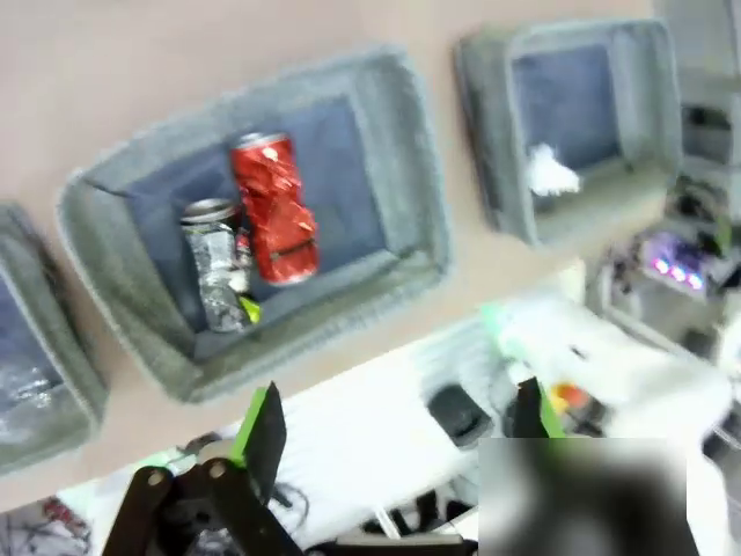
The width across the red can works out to forty-six millimetres.
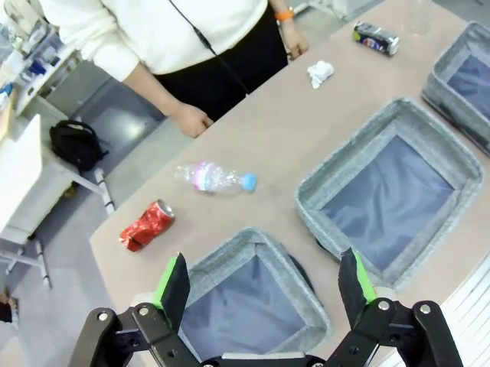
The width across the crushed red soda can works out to fifty-two millimetres.
